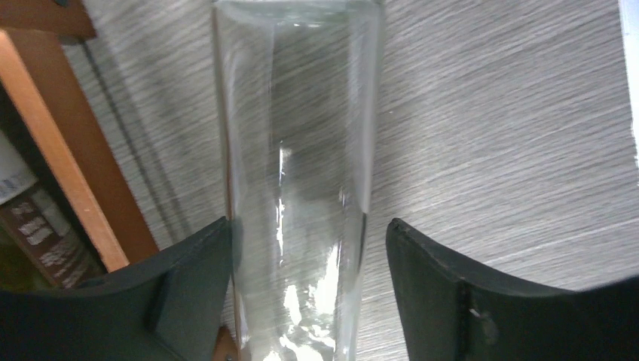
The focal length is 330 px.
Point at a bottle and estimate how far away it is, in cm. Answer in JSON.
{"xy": [298, 47], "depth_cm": 13.9}
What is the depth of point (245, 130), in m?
0.16
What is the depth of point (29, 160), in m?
0.14
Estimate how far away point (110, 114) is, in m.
0.16
